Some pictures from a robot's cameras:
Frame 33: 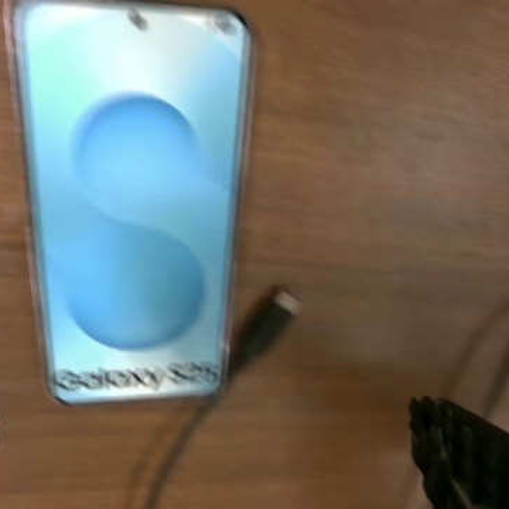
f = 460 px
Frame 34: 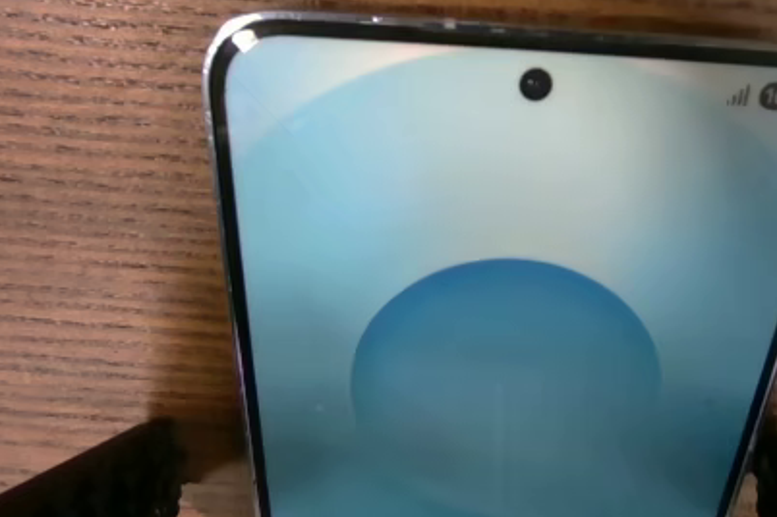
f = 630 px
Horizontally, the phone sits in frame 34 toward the right.
